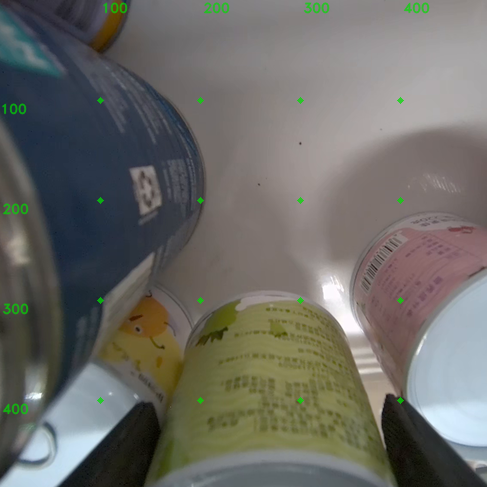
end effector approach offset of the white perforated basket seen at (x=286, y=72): 2.9 in
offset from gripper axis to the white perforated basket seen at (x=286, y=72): 0.3 in to the right / 3.8 in up
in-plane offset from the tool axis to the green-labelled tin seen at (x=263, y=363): 0.1 in to the left / 1.2 in up
